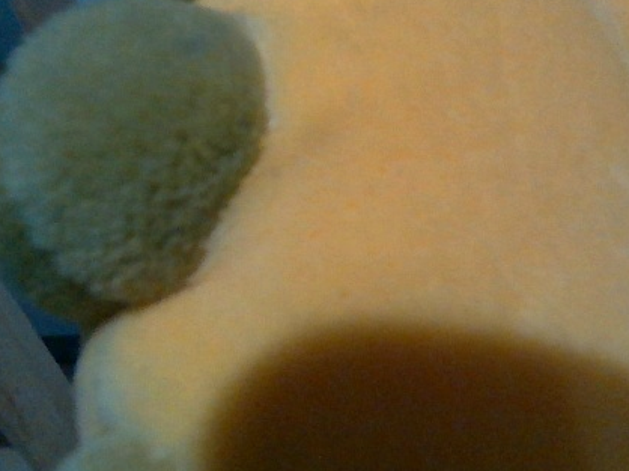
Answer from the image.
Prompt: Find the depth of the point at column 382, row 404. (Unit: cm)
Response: 5.3

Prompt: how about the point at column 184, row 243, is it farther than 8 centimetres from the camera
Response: no

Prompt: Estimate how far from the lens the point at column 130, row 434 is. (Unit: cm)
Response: 5.7

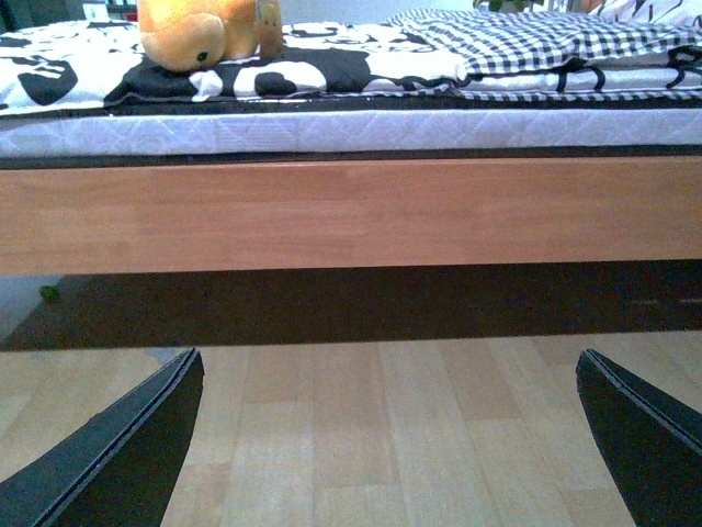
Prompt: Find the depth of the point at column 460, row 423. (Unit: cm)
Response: 76.0

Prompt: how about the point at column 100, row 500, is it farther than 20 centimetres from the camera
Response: no

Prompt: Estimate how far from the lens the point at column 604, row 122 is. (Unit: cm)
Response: 63.1

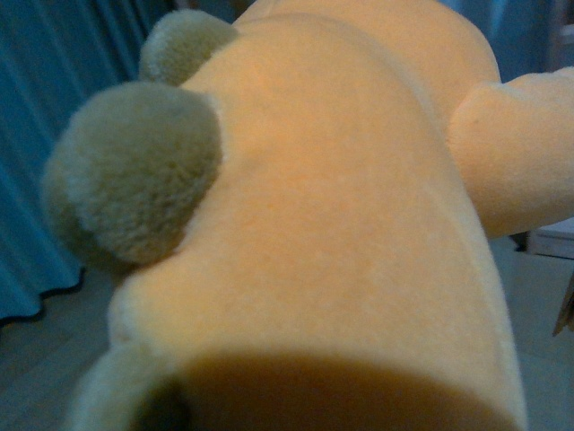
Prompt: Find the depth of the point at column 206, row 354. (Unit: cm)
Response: 4.8

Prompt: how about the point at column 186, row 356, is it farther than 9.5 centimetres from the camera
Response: no

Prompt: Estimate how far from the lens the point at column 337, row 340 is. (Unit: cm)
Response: 4.9

